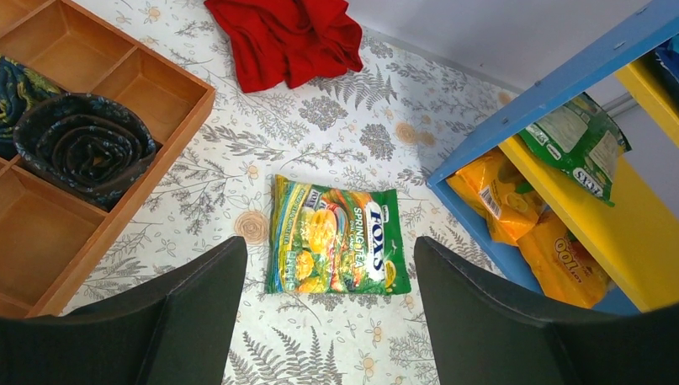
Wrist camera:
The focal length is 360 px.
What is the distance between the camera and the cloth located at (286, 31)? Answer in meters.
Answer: 0.484
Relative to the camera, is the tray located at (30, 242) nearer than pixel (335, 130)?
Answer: Yep
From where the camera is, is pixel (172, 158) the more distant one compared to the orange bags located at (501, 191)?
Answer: Nope
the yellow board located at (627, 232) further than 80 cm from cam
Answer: Nope
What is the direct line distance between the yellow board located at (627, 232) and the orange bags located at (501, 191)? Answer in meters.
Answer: 0.158
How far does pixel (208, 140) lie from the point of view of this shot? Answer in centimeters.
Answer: 41.9
